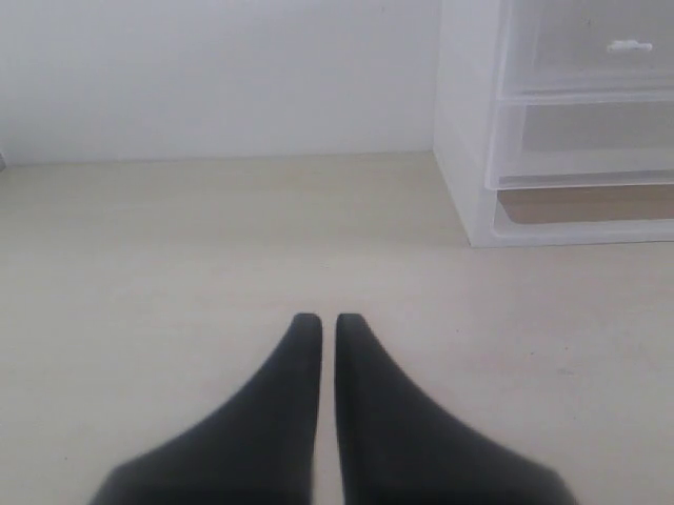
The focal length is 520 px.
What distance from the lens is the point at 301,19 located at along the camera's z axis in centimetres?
59.3

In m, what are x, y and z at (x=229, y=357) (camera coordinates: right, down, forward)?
(-0.078, 0.095, 0.384)

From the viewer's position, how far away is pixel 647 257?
46.0 centimetres

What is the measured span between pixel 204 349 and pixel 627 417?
11.30 inches

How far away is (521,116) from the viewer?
0.423m

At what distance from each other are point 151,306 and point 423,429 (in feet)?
1.350

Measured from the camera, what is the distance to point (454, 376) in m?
0.356

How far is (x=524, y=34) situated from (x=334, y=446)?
371mm

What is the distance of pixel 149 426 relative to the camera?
33.6 centimetres

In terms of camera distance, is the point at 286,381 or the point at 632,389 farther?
the point at 632,389

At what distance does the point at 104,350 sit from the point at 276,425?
1.239ft

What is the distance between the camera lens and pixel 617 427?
12.41 inches

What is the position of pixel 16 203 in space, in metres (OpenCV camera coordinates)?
(-0.380, -0.031, 0.624)

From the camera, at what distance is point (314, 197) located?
1.930 feet

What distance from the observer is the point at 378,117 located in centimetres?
65.5

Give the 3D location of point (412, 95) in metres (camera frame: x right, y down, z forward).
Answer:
(0.095, -0.165, 0.638)

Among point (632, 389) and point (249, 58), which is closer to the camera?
point (632, 389)

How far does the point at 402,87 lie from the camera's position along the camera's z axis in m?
0.633

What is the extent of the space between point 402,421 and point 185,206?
552mm

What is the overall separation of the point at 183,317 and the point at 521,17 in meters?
0.347

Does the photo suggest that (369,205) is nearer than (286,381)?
No

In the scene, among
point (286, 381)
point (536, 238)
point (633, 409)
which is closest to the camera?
point (286, 381)

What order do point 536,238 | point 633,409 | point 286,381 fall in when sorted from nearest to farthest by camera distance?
point 286,381 → point 633,409 → point 536,238
